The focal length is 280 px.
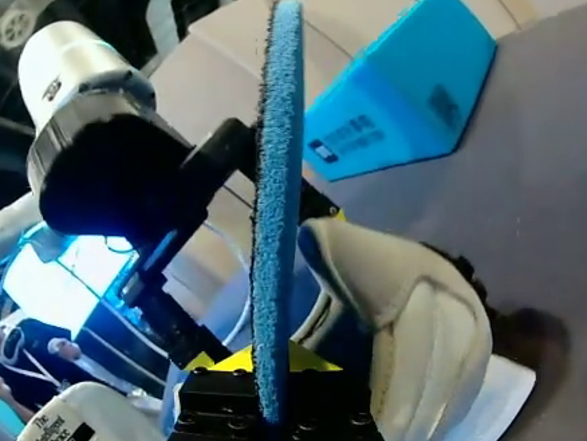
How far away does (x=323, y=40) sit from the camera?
1.865 metres

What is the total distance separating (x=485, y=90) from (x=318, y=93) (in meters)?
1.620

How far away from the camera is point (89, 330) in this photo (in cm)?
135.8

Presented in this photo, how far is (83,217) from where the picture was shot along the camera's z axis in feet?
0.349

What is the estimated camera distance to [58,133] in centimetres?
7.8

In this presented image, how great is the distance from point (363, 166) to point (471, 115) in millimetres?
199

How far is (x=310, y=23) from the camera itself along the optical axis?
1852 millimetres

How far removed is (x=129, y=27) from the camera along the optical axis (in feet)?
11.161

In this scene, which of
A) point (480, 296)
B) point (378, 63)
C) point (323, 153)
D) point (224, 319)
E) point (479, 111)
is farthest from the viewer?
point (224, 319)

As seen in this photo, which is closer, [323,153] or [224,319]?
[323,153]

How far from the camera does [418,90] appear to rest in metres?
0.260

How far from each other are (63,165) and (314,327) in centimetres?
12.8

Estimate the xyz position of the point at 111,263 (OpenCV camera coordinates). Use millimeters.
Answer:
(-1117, 251, 1468)

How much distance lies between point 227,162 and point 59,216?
86mm

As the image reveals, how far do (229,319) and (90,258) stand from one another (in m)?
1.410

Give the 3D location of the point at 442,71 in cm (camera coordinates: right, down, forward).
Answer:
(18.1, -18.1, 27.2)

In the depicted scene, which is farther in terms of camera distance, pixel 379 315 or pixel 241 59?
pixel 241 59

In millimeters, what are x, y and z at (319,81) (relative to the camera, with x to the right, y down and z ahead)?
(189, -963, 1778)

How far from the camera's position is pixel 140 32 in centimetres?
364.7

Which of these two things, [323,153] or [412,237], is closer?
[412,237]

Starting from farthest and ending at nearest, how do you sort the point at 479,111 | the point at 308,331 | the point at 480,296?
1. the point at 479,111
2. the point at 480,296
3. the point at 308,331

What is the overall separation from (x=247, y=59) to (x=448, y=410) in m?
1.916

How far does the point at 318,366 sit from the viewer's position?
0.089 meters
